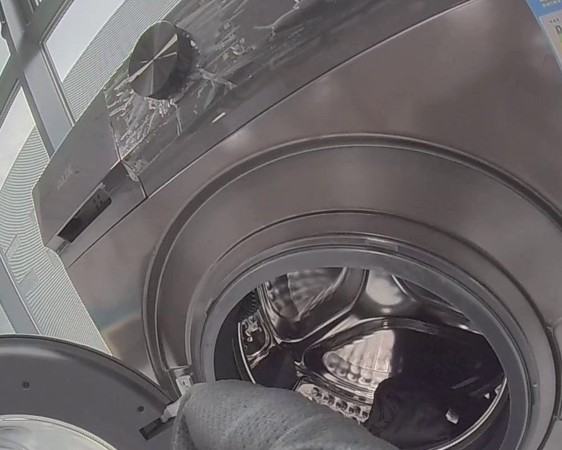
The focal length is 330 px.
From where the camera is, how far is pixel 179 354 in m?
0.336

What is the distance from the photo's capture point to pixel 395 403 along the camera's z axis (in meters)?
0.436

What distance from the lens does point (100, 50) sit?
4.090ft

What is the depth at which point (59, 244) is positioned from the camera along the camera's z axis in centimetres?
36.6

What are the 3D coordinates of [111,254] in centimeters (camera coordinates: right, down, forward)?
(-18.2, 2.6, 32.6)

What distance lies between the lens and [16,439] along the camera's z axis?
0.754ft

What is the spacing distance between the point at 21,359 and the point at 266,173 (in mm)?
306

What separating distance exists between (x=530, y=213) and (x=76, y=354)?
0.412 m

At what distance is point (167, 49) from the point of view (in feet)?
0.736

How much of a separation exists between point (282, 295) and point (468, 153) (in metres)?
0.480

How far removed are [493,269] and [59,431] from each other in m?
0.421

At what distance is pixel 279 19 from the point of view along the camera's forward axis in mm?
196

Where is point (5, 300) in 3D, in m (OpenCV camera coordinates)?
(-2.111, 0.491, 1.971)

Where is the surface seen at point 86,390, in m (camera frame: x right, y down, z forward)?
(-0.205, 0.166, 0.279)

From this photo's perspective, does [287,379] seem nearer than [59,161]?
No

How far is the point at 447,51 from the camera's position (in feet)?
0.563

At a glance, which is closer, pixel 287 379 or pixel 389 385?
pixel 389 385

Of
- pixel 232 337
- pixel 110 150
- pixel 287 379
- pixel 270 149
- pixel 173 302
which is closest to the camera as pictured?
pixel 270 149

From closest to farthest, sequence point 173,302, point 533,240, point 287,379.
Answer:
point 533,240 < point 173,302 < point 287,379

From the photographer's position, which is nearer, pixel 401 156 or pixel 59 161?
pixel 401 156

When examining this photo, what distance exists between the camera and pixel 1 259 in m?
2.025

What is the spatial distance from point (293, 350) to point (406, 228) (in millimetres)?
480

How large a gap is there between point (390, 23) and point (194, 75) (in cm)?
13.4
